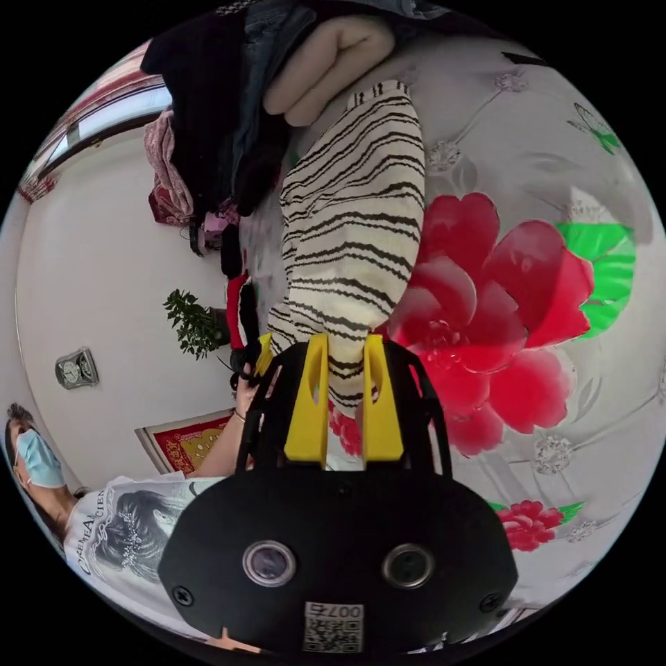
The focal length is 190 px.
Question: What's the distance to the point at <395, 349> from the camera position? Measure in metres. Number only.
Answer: 0.100

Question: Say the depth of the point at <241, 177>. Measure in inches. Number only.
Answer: 14.0

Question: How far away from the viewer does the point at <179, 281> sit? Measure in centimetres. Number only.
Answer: 101.6

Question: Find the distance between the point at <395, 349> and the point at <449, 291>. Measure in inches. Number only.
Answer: 2.2

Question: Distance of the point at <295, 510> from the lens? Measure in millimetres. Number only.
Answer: 39

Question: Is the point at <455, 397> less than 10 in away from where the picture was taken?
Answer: Yes.

